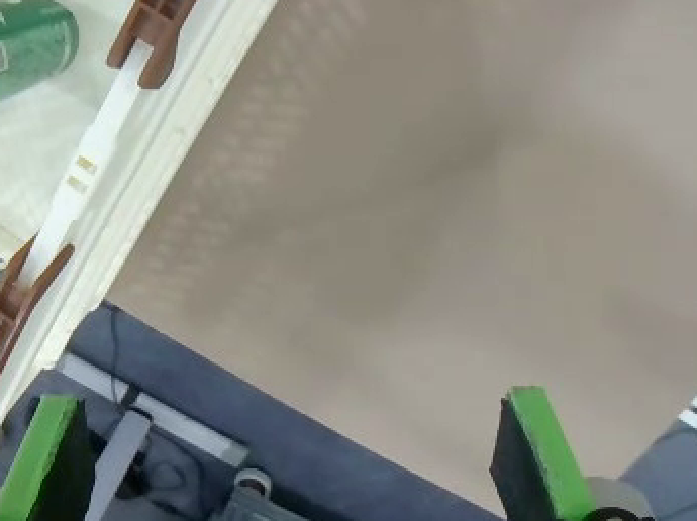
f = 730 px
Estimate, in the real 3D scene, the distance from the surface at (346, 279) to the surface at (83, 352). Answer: 134.2 cm
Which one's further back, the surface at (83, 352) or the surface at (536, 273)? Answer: the surface at (83, 352)
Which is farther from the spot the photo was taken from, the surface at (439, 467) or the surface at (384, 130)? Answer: the surface at (439, 467)
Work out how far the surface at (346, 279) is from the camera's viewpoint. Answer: 43.3 cm
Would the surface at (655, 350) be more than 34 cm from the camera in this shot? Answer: yes
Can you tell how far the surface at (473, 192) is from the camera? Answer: 40.4 cm
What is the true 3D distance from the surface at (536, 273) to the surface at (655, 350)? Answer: 10.0 cm
